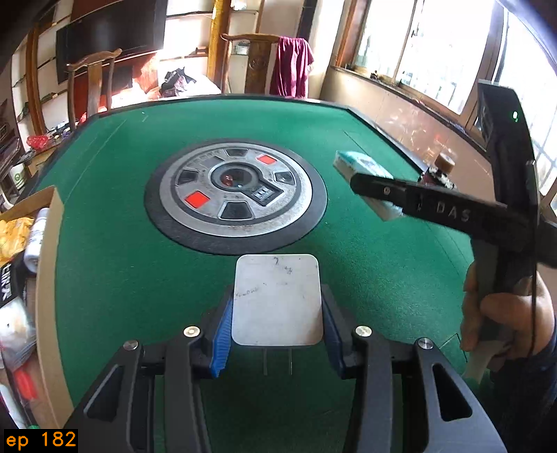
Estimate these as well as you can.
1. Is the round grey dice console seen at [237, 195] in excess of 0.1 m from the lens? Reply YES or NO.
YES
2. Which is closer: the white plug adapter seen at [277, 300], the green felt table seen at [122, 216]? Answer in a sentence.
The white plug adapter is the nearer one.
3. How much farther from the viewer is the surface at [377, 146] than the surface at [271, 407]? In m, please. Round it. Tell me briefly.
Looks like 0.32 m.
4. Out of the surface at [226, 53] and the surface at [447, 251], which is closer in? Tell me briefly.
The surface at [447, 251], by the look of it.
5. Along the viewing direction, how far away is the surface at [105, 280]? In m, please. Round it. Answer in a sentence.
That's 0.15 m.
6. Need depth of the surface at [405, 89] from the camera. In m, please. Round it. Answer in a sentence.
It's 1.04 m away.
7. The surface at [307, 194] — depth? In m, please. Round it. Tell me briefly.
Looks like 0.26 m.
